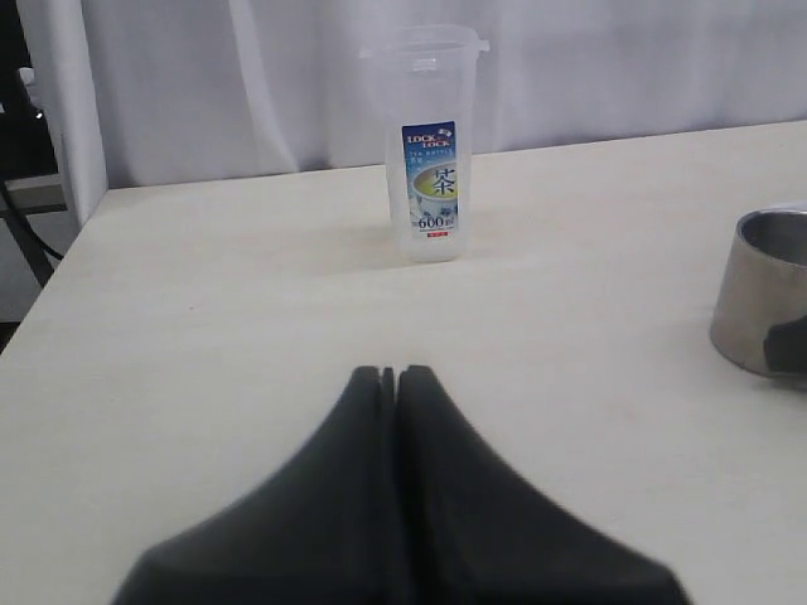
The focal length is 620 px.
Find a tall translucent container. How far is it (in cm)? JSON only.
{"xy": [424, 66], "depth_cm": 41.5}
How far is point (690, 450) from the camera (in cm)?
33.0
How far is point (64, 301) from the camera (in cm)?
48.7
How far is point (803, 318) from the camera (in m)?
0.34
